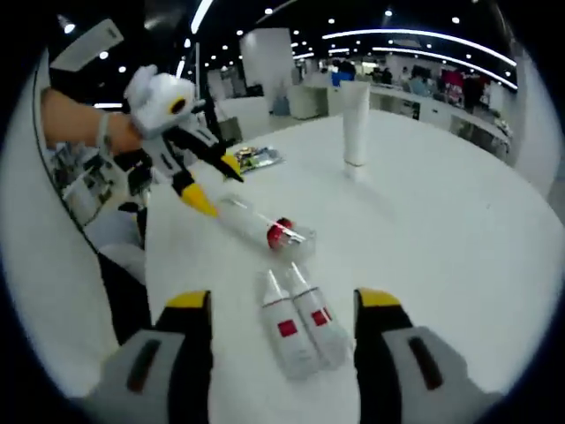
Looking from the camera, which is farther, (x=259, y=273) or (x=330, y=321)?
(x=259, y=273)

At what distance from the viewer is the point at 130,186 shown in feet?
3.530

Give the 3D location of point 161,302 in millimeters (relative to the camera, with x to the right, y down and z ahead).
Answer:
(-169, 129, 193)

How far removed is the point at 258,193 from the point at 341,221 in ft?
0.556

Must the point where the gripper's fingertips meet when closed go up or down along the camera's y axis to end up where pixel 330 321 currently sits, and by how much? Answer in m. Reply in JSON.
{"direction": "down", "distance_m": 0.044}

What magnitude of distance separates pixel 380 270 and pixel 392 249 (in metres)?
0.039

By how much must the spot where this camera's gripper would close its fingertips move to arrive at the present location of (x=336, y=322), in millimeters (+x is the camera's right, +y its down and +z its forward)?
(37, 47, 14)

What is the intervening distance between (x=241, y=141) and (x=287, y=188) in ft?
6.190

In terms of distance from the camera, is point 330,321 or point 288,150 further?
point 288,150

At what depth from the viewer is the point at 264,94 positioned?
3.892 m

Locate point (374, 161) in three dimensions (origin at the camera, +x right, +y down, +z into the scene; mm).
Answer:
(217, -117, 392)

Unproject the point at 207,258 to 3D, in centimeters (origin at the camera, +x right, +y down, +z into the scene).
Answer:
(-11.2, 7.0, 24.9)

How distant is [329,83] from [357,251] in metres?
3.283

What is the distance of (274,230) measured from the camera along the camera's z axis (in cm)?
22.7

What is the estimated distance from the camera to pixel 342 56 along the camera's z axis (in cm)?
391.6

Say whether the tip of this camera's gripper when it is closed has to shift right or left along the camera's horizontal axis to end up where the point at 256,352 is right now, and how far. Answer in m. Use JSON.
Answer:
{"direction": "left", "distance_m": 0.039}

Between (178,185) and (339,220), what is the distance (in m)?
0.226

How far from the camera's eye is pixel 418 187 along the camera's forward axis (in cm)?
29.7

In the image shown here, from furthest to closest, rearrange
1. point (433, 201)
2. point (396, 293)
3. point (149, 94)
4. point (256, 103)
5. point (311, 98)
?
point (311, 98), point (256, 103), point (433, 201), point (396, 293), point (149, 94)

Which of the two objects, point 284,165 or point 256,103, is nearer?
point 284,165

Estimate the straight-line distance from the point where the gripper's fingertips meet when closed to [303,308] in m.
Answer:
0.044

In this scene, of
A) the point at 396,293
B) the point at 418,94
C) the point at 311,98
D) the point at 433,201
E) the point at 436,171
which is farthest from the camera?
the point at 311,98

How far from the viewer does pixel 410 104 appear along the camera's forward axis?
2.623 meters

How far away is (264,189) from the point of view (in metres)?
0.362

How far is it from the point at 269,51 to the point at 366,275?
4.948 m

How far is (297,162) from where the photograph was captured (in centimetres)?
43.2

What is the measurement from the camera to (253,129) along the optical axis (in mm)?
1969
